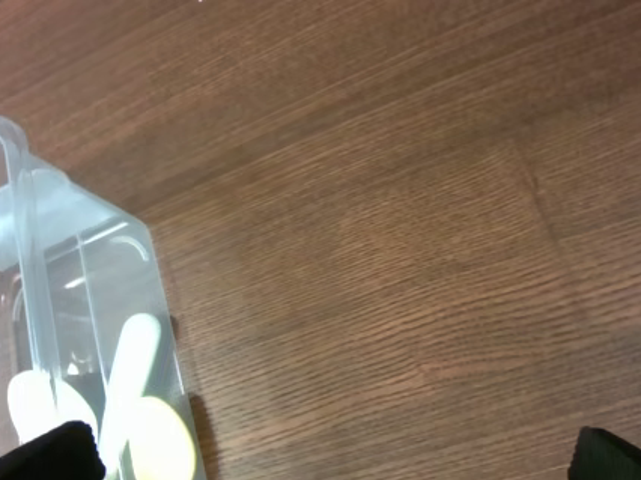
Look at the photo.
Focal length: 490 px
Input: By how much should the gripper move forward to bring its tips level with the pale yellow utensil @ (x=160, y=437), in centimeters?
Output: 11.8 centimetres.
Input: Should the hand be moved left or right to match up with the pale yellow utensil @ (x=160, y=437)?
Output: Left.
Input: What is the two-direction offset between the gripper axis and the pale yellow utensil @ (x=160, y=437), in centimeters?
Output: 9.0 centimetres to the left; 11.0 centimetres down.
